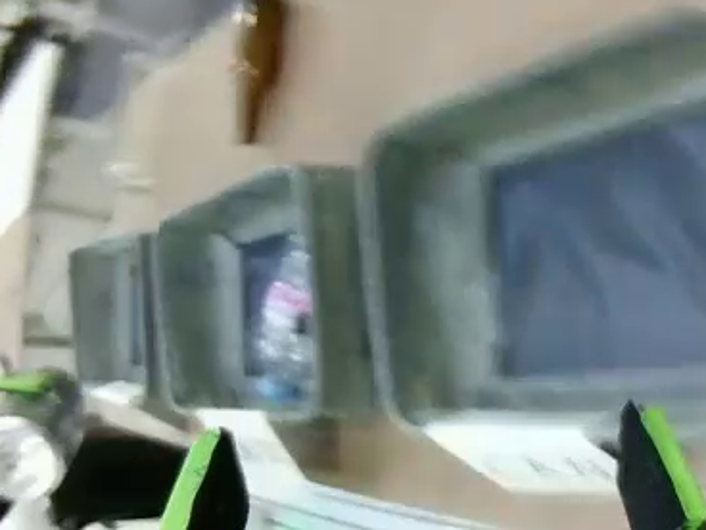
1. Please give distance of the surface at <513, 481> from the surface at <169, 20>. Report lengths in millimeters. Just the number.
3459
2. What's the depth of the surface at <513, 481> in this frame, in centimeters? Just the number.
46.3
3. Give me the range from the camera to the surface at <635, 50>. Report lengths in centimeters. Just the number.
36.0
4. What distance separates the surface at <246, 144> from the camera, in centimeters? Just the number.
82.3
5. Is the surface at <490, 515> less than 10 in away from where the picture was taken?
No
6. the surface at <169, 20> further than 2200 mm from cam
Yes
